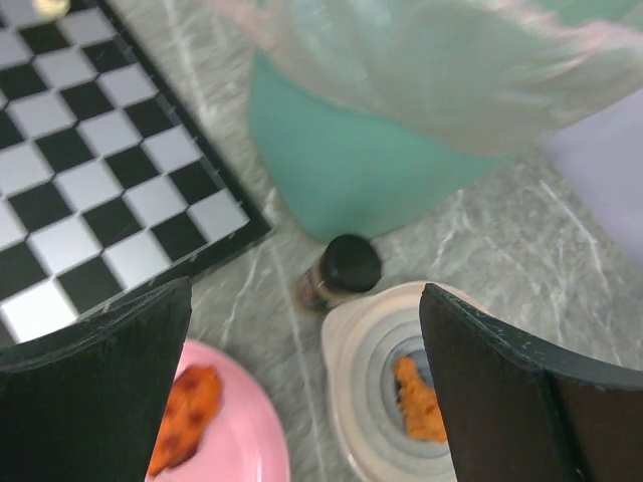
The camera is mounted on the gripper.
[request] Can you tell if the surface at (573,305) is more than 0.3 m away from the camera?
[reply] Yes.
[request] Can you tell if the surface at (602,103) is more than 0.4 m away from the camera?
[reply] No.
[request] Can you tell if the surface at (261,373) is more than 0.19 m away from the camera?
[reply] Yes.
[request] Can you tell if the surface at (200,308) is more than 0.1 m away from the camera?
[reply] Yes.
[request] Can you tell if the surface at (408,53) is more than 0.2 m away from the camera?
[reply] No.
[request] Can you tell if the surface at (258,213) is more than 0.2 m away from the camera?
[reply] Yes.
[request] Distance of the surface at (160,80) from the lens? (in m) Number only.
[reply] 0.353
